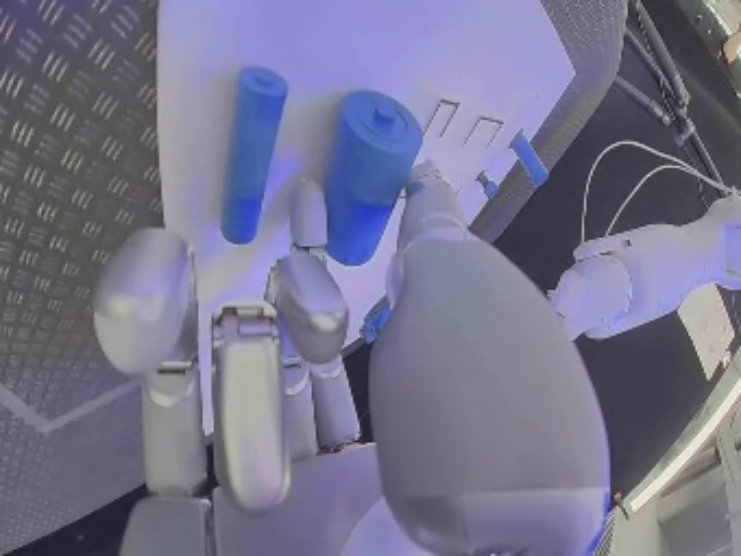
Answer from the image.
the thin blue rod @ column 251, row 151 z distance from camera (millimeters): 77
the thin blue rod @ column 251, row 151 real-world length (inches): 1.9
